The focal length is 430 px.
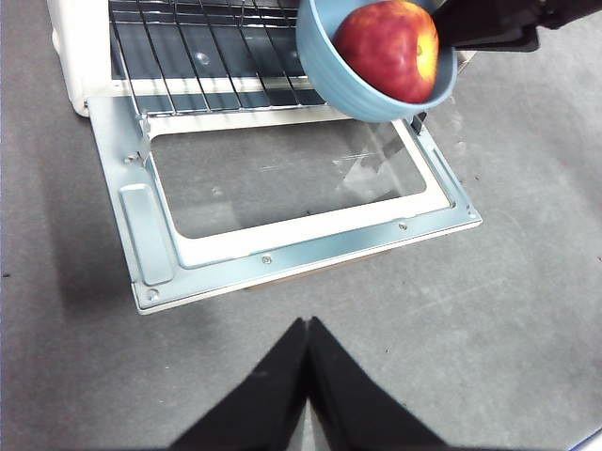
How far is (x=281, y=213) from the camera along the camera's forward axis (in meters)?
0.370

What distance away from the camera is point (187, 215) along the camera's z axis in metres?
0.339

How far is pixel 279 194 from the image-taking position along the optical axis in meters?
0.379

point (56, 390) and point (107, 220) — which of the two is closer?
point (56, 390)

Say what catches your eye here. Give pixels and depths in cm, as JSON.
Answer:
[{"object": "table", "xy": [527, 283], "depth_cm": 42.9}, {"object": "bowl", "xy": [349, 90], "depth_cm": 28.7}, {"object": "door", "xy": [283, 201], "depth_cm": 37.7}, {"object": "apple", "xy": [388, 49], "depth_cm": 28.8}]

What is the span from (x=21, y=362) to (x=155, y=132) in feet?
0.564

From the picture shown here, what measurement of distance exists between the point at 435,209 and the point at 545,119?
332mm

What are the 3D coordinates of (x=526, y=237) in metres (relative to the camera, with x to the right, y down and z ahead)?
(0.235, 0.012, 0.462)

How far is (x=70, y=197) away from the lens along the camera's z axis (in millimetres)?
313

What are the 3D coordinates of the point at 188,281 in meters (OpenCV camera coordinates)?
(-0.075, 0.035, 0.269)

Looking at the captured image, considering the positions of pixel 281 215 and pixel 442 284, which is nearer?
pixel 281 215

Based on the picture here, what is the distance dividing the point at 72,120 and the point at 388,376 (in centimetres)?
32.2

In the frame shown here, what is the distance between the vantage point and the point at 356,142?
0.444 meters

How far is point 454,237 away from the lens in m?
0.427

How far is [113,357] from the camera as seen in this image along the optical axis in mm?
274

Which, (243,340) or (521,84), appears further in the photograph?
(521,84)

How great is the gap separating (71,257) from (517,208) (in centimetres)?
44.1

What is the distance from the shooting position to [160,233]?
0.278 m
